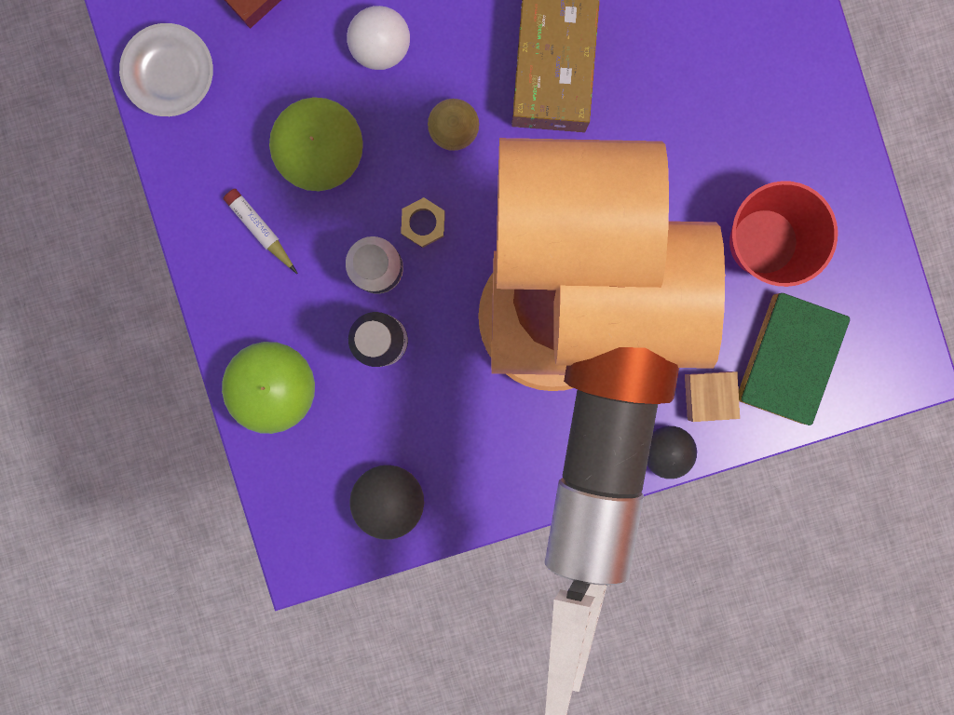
### Checking: how far is the ball at <387, 502> from my camera right now?
[A] 0.78 meters [B] 1.55 meters [C] 6.10 meters [D] 3.08 meters
[B] 1.55 meters

### Could you estimate how far the bowl at <166, 70> is from the camera?
[A] 0.68 meters [B] 0.44 meters [C] 1.62 meters [D] 1.05 meters
[C] 1.62 meters

### the depth at point <644, 645>?
[A] 10.92 meters [B] 1.24 meters [C] 2.57 meters [D] 5.29 meters
[C] 2.57 meters

### If I'm looking through this camera, how far away is point <565, 533>?
[A] 1.25 meters [B] 1.84 meters
[A] 1.25 meters

### Can you tell me whether point <395, 20> or point <156, 310> is closer to the camera?
[A] point <156, 310> [B] point <395, 20>
[B] point <395, 20>

### Camera-to-point <615, 571> range?
[A] 0.68 meters [B] 4.30 meters [C] 2.32 meters [D] 1.25 meters
[D] 1.25 meters

### i need the depth for point <576, 146>
[A] 1.18 meters [B] 0.74 meters
[A] 1.18 meters

### Estimate the distance from the camera to point <463, 554>.
[A] 2.56 meters [B] 1.56 meters
[A] 2.56 meters

